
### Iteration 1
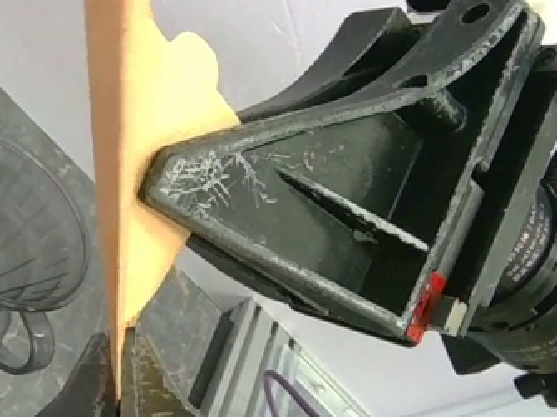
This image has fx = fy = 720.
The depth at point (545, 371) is 30.3 centimetres.
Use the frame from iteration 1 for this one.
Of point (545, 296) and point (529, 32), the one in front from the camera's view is point (529, 32).

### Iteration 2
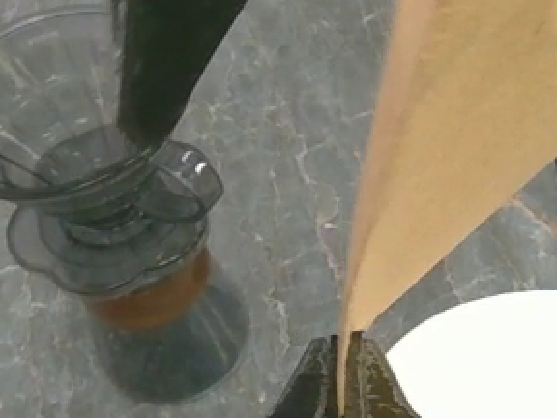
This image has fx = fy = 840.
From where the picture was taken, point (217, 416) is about 47.0 centimetres away.
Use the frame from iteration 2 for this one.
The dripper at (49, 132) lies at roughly 36.8 centimetres from the camera.
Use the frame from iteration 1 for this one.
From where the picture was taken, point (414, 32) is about 24.6 centimetres away.

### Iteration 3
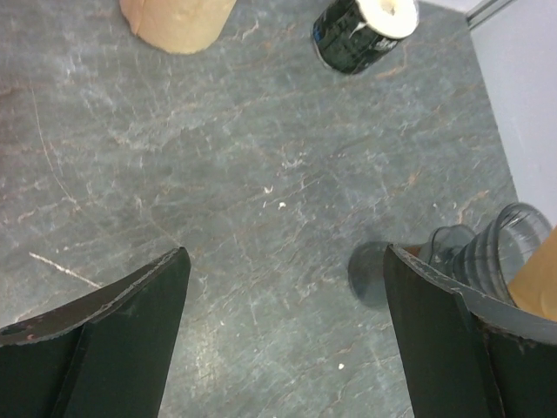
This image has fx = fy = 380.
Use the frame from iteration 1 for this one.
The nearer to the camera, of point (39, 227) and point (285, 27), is point (39, 227).
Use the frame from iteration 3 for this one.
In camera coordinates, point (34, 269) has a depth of 32.9 centimetres.
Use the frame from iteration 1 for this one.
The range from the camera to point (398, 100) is 20.0 centimetres.
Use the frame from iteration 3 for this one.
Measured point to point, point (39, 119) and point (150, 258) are 16.6 centimetres apart.
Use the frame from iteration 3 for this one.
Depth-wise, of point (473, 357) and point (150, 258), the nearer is point (473, 357).
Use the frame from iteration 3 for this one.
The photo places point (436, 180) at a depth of 59.0 centimetres.
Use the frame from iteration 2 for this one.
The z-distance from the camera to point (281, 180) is 56.8 centimetres.
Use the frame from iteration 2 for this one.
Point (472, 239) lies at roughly 51.8 centimetres from the camera.
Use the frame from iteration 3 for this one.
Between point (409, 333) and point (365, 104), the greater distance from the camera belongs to point (365, 104).
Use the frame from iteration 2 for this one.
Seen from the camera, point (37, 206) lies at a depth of 32.8 centimetres.
